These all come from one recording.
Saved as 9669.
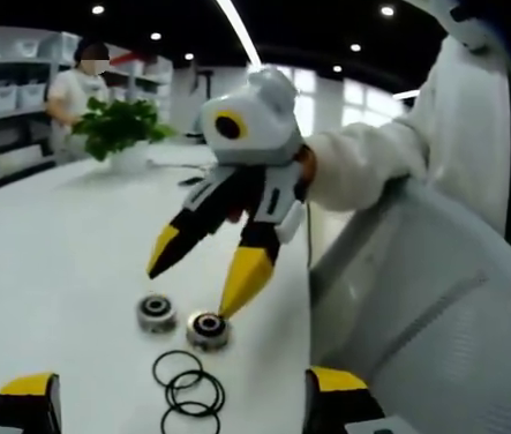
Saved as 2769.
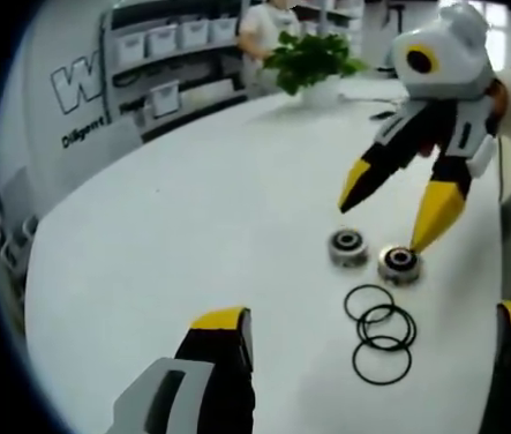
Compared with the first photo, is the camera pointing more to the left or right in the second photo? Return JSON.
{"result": "left"}
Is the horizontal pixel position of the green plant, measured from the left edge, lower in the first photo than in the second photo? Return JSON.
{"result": "yes"}
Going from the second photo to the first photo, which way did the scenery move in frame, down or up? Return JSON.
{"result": "down"}
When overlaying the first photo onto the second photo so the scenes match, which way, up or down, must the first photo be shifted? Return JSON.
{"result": "up"}
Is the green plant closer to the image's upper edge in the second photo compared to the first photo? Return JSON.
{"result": "yes"}
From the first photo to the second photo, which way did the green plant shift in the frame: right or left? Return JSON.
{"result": "right"}
